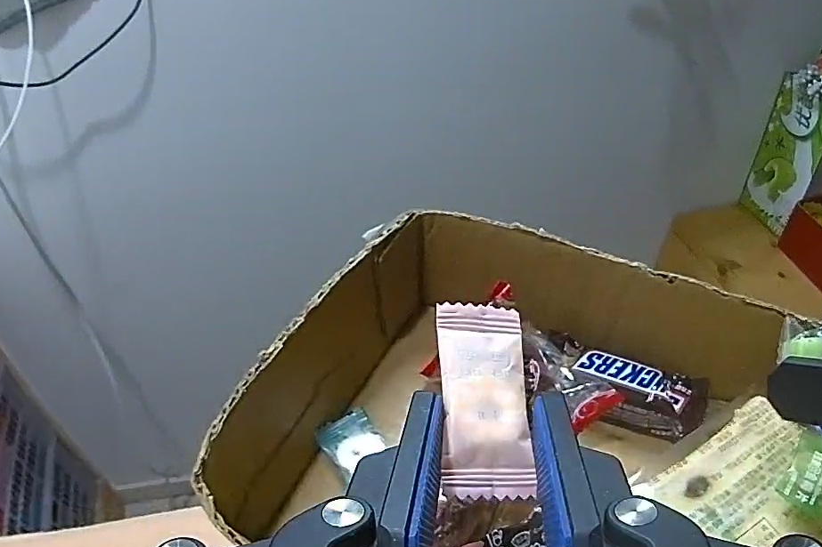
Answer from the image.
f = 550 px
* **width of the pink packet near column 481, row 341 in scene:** 1.9 cm.
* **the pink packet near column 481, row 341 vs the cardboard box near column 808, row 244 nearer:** The pink packet.
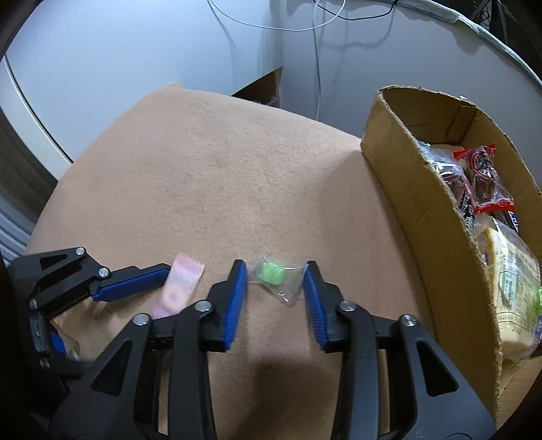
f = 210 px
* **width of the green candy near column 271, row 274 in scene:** 1.4 cm.
